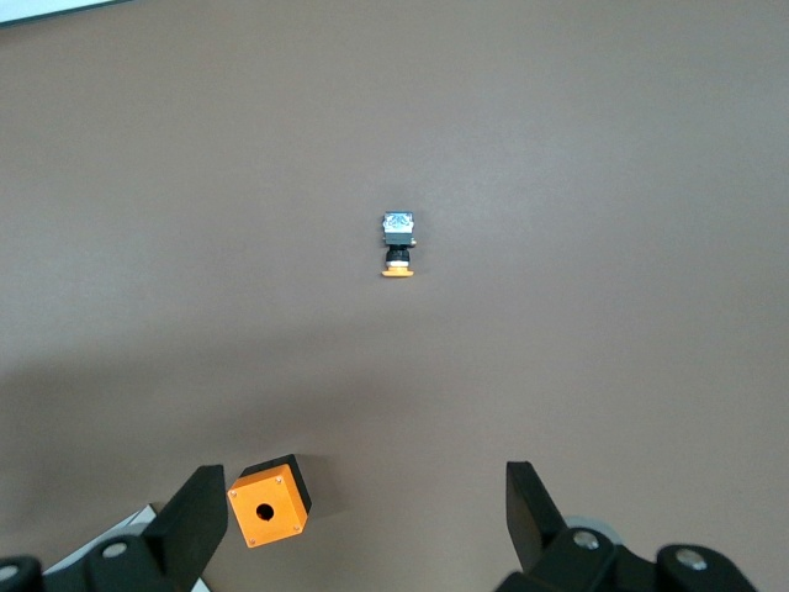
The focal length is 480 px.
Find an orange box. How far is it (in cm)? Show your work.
Pixel: (269, 502)
Endpoints: (258, 467), (280, 539)
Span in pixels = √((280 − 258)² + (539 − 467)²) = 75 px
Physical span ≈ 9.0 cm
Depth = focal length × physical span ÷ span in pixels = 480 × 9.0 ÷ 75 = 57.6 cm
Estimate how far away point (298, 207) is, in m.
0.600
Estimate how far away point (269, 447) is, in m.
0.631
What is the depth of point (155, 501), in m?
0.641
